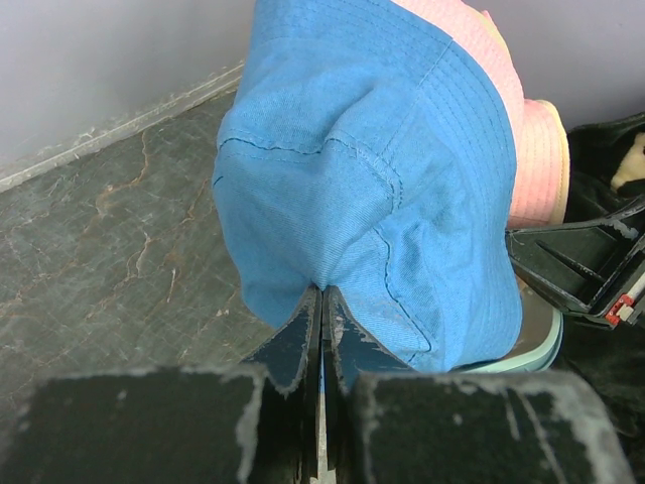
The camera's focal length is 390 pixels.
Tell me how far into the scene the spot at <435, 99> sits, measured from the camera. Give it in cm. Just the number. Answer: 20
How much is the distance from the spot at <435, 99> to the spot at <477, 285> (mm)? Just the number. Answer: 105
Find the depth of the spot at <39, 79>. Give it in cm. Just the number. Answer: 30
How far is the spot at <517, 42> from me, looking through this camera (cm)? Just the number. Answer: 55
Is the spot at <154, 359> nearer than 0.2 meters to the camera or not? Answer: no
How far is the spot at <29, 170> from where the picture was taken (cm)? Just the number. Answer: 36
